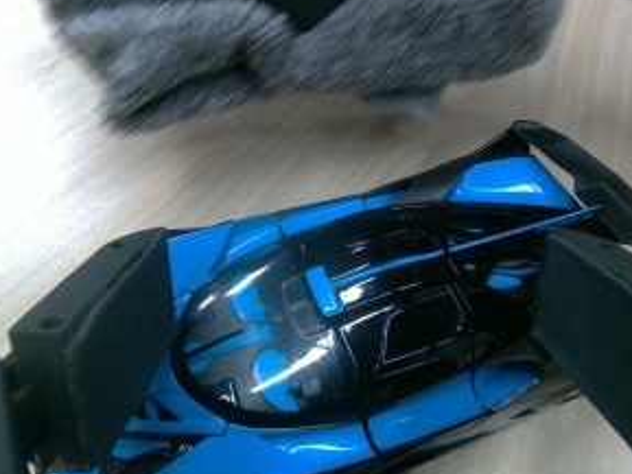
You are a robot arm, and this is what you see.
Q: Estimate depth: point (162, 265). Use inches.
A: 3.4 inches.
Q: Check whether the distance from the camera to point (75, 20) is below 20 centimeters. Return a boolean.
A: True
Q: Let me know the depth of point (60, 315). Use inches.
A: 2.4 inches.
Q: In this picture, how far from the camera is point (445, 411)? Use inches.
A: 3.7 inches.
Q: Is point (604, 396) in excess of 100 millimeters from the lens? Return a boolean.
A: False
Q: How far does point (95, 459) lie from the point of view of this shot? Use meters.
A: 0.062 meters.
